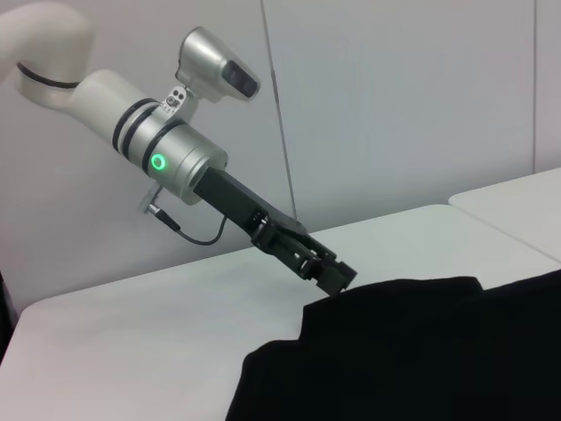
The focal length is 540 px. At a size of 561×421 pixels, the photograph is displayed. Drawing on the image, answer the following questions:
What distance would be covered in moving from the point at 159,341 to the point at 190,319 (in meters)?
0.044

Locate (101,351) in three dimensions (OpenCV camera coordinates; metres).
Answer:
(-0.185, 0.146, 0.565)

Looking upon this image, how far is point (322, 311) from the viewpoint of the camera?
56.2 cm

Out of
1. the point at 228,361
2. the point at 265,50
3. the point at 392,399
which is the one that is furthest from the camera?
the point at 265,50

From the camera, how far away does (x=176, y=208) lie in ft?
2.615

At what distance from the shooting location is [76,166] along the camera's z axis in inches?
29.23

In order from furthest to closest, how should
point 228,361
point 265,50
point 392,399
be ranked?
point 265,50 > point 228,361 > point 392,399

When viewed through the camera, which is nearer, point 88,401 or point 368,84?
point 88,401

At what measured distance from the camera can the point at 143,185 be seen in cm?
76.8

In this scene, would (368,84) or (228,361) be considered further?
(368,84)

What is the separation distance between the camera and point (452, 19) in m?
0.767

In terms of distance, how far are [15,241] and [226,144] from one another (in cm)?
32.3

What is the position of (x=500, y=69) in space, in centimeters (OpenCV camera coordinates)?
(32.7, -20.9, 80.7)

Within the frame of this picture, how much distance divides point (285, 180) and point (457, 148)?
0.275 m

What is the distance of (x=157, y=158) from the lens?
466 millimetres

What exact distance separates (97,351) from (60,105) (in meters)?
0.254

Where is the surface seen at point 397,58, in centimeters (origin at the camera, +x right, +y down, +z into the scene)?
(16.8, -21.8, 77.5)

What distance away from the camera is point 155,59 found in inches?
28.34

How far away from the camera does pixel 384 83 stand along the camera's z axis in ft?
2.574

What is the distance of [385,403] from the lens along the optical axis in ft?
1.379

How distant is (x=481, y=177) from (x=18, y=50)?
2.266 ft

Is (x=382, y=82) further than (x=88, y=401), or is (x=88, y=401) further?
(x=382, y=82)

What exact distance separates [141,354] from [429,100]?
54.2cm
